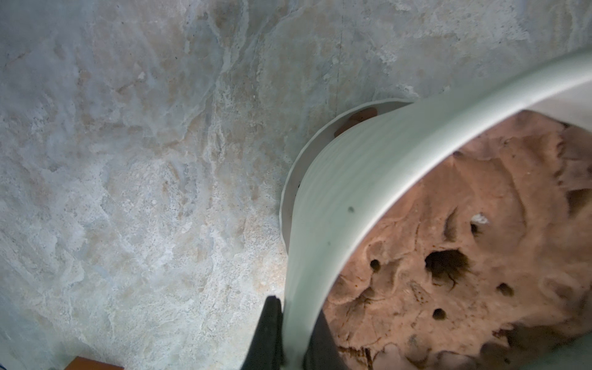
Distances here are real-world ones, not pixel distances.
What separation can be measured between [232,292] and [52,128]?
0.846ft

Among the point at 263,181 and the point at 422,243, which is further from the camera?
the point at 263,181

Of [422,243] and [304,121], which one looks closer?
[422,243]

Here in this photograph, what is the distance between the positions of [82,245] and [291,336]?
308mm

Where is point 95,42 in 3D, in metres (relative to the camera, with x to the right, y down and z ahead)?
(-0.193, -0.133, 0.202)

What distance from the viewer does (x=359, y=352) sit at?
11.9cm

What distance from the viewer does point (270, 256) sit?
24.7cm

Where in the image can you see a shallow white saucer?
[285,205]

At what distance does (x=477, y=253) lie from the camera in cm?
11.1

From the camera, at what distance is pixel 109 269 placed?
0.25 meters

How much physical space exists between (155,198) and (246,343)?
20.7cm

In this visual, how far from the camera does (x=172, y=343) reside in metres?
0.27

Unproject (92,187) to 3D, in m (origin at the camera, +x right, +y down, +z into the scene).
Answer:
(-0.223, 0.000, 0.231)

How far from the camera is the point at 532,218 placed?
0.339 ft

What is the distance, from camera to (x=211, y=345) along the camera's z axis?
0.27 m

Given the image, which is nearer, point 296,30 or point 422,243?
point 422,243

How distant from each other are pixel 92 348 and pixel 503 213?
452 millimetres

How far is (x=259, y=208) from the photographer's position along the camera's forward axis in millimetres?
235
